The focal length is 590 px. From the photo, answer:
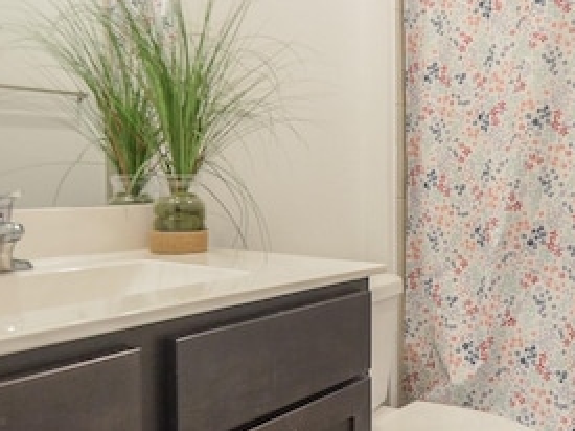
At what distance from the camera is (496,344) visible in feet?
5.34

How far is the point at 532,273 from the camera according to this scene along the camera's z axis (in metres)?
1.56

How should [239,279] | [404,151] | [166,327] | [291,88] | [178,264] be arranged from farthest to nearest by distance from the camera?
[404,151] > [291,88] > [178,264] > [239,279] > [166,327]

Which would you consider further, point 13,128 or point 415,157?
point 415,157

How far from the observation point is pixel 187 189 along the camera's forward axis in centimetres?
116

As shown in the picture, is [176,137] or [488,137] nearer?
[176,137]

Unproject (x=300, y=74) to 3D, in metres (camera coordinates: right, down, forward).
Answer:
(0.04, -0.38, 1.55)

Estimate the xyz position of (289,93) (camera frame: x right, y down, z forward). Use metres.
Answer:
(0.01, -0.32, 1.52)

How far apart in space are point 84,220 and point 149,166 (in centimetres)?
16

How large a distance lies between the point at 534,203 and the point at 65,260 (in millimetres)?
1169

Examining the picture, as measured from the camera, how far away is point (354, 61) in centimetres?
175

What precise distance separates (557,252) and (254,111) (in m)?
0.88

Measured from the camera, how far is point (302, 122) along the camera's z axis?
5.16 ft

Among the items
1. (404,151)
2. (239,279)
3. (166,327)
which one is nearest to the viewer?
(166,327)

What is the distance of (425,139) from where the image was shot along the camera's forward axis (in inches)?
69.1

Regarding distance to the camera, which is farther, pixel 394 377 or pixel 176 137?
pixel 394 377

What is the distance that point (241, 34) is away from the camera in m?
1.40

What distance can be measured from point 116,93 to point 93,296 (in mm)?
420

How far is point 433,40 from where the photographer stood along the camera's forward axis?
1.72 m

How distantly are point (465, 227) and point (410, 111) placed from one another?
0.40 m

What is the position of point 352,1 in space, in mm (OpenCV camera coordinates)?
(202, -654, 1727)

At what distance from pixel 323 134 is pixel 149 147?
0.58m

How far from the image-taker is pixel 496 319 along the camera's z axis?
5.30ft
